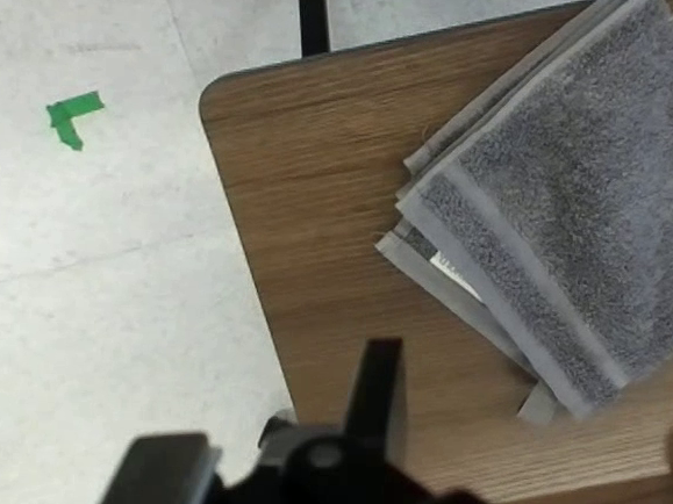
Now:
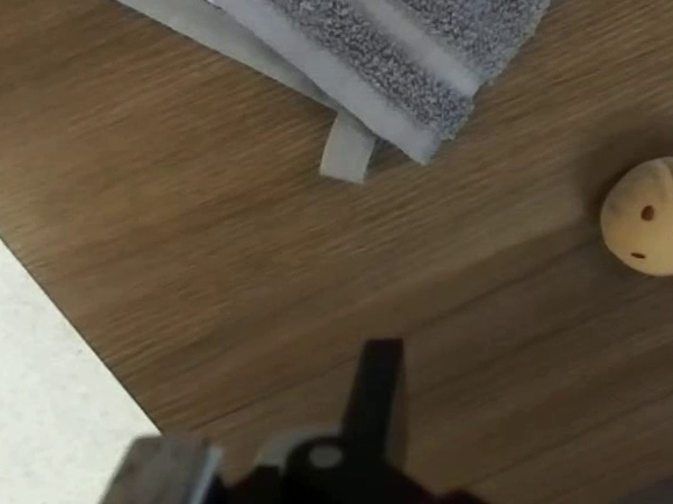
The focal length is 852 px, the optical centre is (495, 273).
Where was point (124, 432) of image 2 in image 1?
out of view
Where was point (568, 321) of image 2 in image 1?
out of view
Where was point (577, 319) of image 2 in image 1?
out of view
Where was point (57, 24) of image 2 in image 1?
[382, 293]
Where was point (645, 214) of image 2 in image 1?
out of view
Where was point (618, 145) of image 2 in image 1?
out of view
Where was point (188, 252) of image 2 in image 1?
[405, 440]
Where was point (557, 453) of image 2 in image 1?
out of view
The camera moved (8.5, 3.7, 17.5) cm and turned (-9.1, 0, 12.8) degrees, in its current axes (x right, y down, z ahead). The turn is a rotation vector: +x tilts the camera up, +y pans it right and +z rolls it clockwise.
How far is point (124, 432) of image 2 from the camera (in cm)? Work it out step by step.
Same point in image 1: out of view, so can't triangulate
Estimated depth ≈ 131.5 cm
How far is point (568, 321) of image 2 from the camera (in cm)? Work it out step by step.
Same point in image 1: out of view, so can't triangulate
Estimated depth ≈ 39.4 cm
